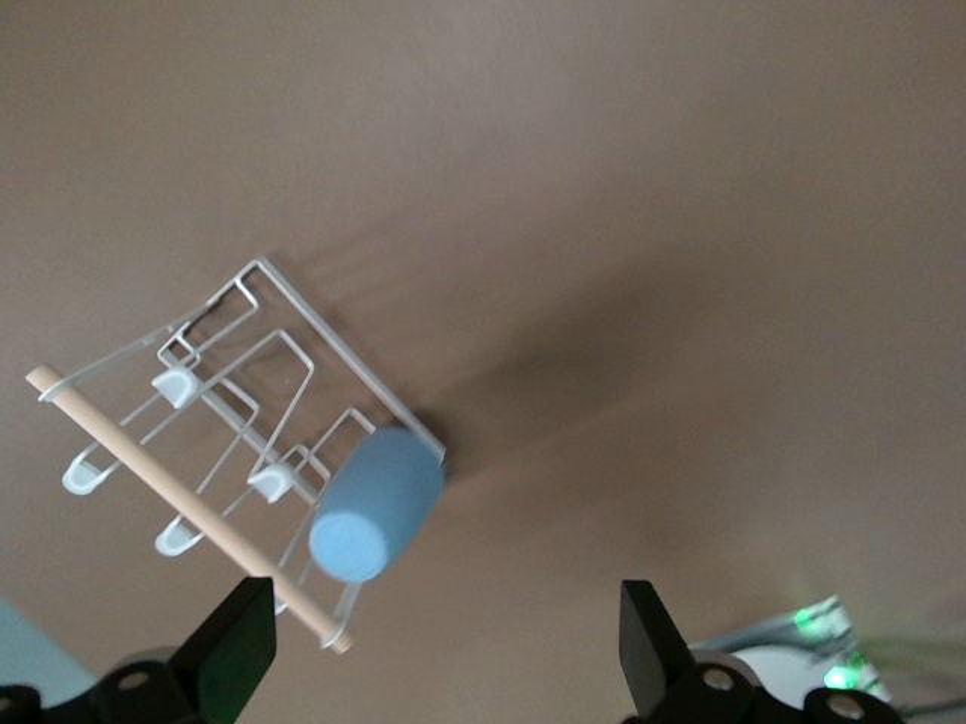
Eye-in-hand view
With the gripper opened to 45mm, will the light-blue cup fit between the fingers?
nope
